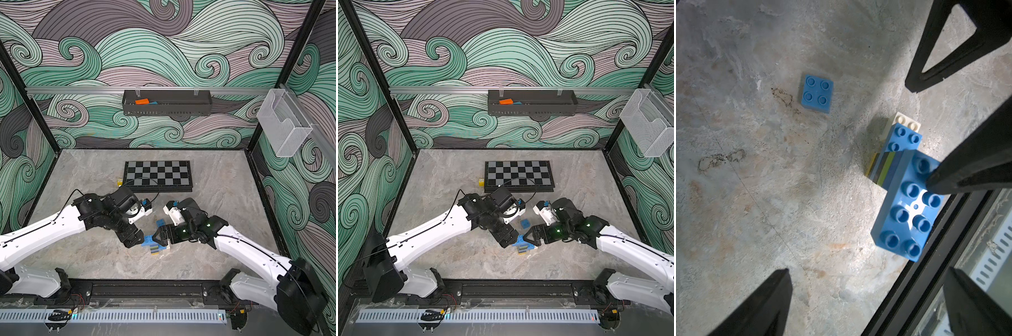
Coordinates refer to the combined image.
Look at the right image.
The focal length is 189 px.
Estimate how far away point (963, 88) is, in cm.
26.4
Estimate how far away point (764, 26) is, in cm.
22.1
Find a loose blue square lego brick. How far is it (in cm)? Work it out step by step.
Pixel: (817, 93)
Opposite edges: (802, 90), (831, 97)
Apparent size = sqrt((831 - 802)**2 + (97 - 90)**2) = 30 px
True size ~ 3.3 cm
Distance = focal length * true size / apparent size = 189 * 3.3 / 30 = 20.8 cm
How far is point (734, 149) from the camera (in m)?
0.23
